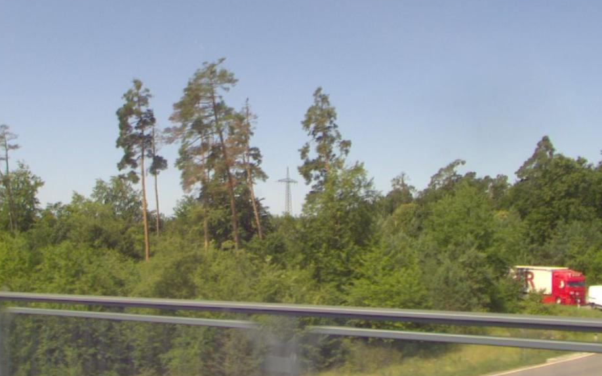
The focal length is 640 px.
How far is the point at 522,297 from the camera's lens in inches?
3300

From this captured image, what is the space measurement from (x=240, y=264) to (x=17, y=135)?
39.5 metres

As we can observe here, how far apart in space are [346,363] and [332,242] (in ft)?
62.7

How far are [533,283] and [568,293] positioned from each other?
580cm

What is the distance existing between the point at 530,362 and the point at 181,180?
2971cm

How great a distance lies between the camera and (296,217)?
63.1 m

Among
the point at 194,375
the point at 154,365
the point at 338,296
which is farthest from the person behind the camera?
the point at 338,296

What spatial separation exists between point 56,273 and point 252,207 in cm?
3550

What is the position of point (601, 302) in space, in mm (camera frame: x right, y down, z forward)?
(30808, 11631, 71559)

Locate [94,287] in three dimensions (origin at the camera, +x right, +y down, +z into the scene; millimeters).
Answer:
(-13776, 6316, 41232)

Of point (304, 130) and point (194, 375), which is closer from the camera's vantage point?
point (194, 375)

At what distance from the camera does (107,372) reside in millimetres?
36604

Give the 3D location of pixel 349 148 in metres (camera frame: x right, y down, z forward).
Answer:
(4.93, -3.98, 70.27)

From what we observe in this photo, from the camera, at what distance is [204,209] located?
6519cm

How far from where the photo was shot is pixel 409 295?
1945 inches

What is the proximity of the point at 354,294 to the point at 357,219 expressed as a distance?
11.7 m

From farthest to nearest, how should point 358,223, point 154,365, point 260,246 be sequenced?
point 260,246 > point 358,223 > point 154,365

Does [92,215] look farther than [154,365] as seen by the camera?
Yes

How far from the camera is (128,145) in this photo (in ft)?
204

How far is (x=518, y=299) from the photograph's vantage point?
253ft

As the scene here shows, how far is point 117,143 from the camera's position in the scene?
6070 cm

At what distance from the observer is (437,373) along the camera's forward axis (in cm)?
3947

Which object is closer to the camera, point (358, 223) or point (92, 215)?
point (358, 223)
